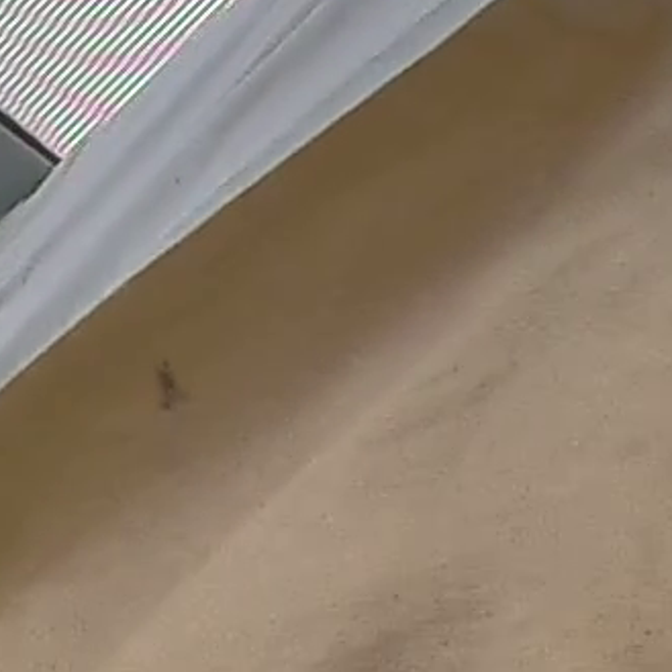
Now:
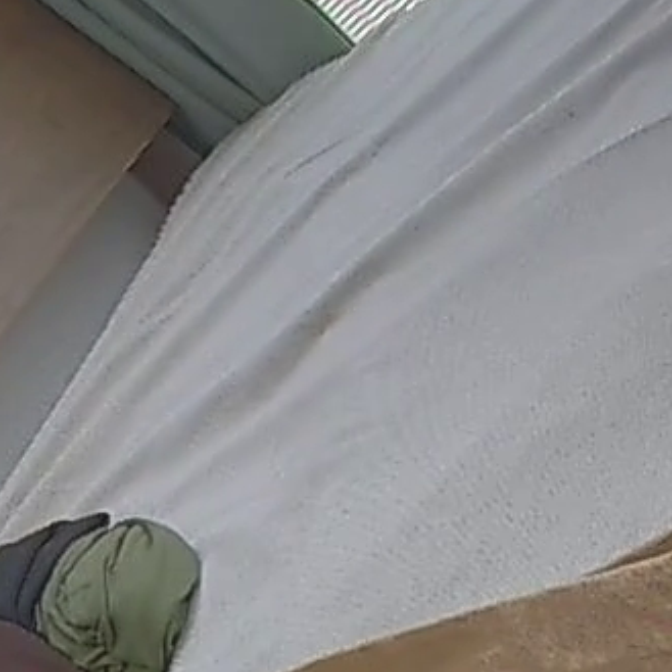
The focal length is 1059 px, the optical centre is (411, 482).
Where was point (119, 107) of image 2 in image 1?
out of view
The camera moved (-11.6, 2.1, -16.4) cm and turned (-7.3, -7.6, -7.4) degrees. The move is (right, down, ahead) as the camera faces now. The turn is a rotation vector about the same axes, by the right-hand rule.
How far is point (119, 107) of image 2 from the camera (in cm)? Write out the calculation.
In image 1: out of view, so can't triangulate
Depth by eye ≈ 136.6 cm
